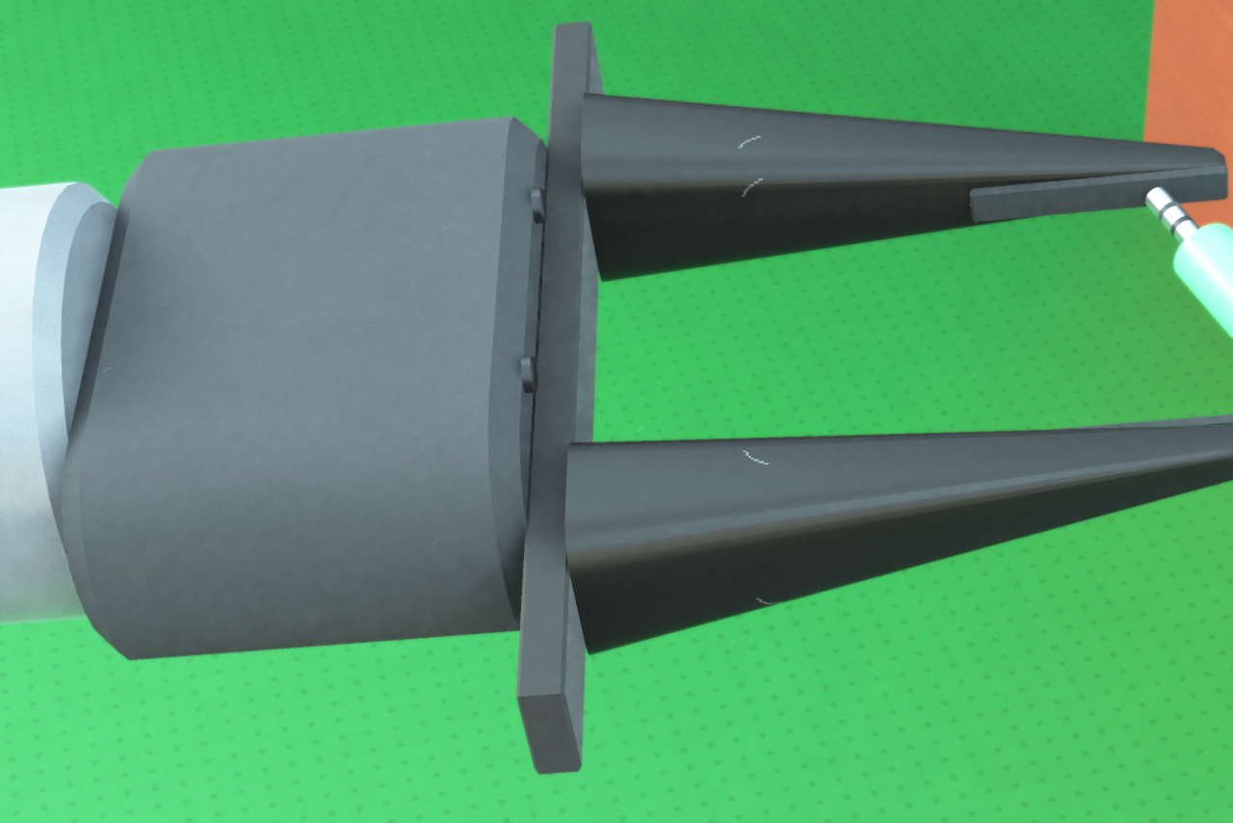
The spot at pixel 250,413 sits 379 mm from the camera.
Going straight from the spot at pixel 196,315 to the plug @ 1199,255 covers 137 mm.
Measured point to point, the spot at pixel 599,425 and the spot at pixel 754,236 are 1750 mm apart.
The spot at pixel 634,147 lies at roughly 418 mm from the camera.
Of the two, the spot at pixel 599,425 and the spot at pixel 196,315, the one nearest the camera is the spot at pixel 196,315.
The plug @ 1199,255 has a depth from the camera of 397 mm.
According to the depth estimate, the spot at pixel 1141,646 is 1938 mm from the camera.
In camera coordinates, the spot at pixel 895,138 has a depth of 418 mm.
